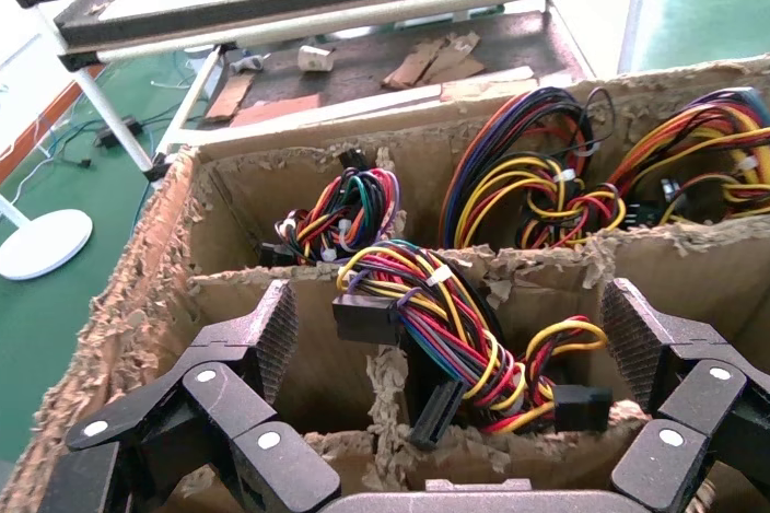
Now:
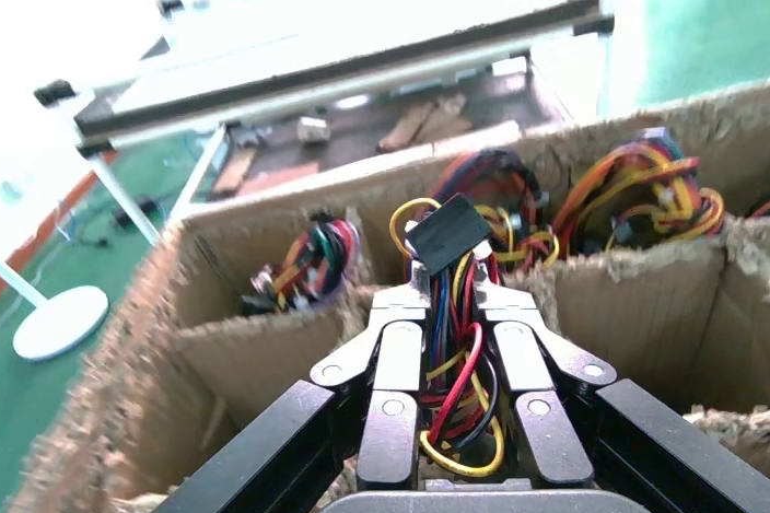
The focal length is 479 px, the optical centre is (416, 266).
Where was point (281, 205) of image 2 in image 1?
[307, 140]
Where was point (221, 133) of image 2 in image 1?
[215, 55]
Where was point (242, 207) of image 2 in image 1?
[262, 139]
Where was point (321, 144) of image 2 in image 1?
[322, 76]
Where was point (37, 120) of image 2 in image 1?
[11, 24]
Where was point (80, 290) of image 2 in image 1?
[64, 213]
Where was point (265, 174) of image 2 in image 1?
[262, 103]
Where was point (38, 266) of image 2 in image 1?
[18, 184]
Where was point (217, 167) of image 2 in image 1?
[209, 92]
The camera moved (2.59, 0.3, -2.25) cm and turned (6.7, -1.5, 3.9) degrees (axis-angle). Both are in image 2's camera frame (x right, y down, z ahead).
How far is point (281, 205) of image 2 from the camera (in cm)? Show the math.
In image 1: (307, 140)
Lens distortion: small
With the camera's turn undone = (307, 140) rotated by (-6.7, 1.5, -3.9) degrees = (316, 206)
Disparity in x = 316 - 281 = 35 px
Pixels from centre = 316 - 416 = -100 px
Depth = (focal length · move right - pixels from centre · move ahead) / disparity = (479 · 2.59 - (-100) · (-2.25)) / 35 = (1240.61 - 225) / 35 = 1015.61 / 35 = 29.0 cm
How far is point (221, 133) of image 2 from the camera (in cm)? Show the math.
In image 1: (215, 55)
Lens distortion: small
With the camera's turn undone = (215, 55) rotated by (-6.7, 1.5, -3.9) degrees = (226, 133)
Disparity in x = 226 - 221 = 5 px, too small to triangulate
Depth ≈ 171.8 cm
